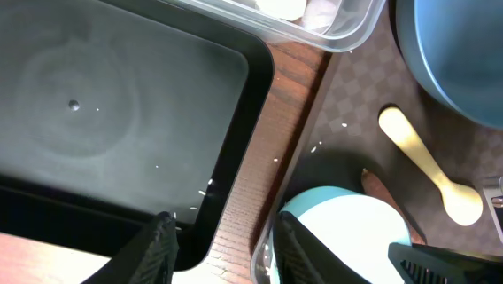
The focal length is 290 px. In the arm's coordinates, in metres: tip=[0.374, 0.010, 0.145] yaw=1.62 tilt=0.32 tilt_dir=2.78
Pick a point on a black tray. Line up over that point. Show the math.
Black tray: pixel (102, 88)
Spot straight below the gripper: (197, 135)
Gap right in the image ≈ -0.075 m
Gap up in the image ≈ 0.039 m
Image right, in the arm's axes = (cos(yaw), sin(yaw)) = (cos(1.62), sin(1.62)) = (-0.049, 0.999)
Image up, in the arm's axes = (-sin(yaw), cos(yaw)) = (-0.999, -0.049)
Move = gap right × image right + gap up × image up = -0.075 × (-0.049, 0.999) + 0.039 × (-0.999, -0.049) = (-0.035, -0.077) m
New position = tip + move = (0.374, 0.010) + (-0.035, -0.077) = (0.339, -0.067) m
Length of the move = √((-0.035)² + (-0.077)²) = 0.085 m
Lined up before moving (within 0.02 m)? 0.085 ≥ 0.02, so no
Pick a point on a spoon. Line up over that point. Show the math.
Spoon: pixel (460, 196)
Spot straight below the gripper: (197, 135)
Gap right in the image ≈ 0.254 m
Gap up in the image ≈ -0.063 m
Image right, in the arm's axes = (cos(yaw), sin(yaw)) = (cos(1.62), sin(1.62)) = (-0.049, 0.999)
Image up, in the arm's axes = (-sin(yaw), cos(yaw)) = (-0.999, -0.049)
Move = gap right × image right + gap up × image up = 0.254 × (-0.049, 0.999) + (-0.063) × (-0.999, -0.049) = (0.050, 0.257) m
New position = tip + move = (0.374, 0.010) + (0.050, 0.257) = (0.424, 0.267) m
Length of the move = √(0.050² + 0.257²) = 0.262 m
Lined up before moving (within 0.02 m)? 0.262 ≥ 0.02, so no
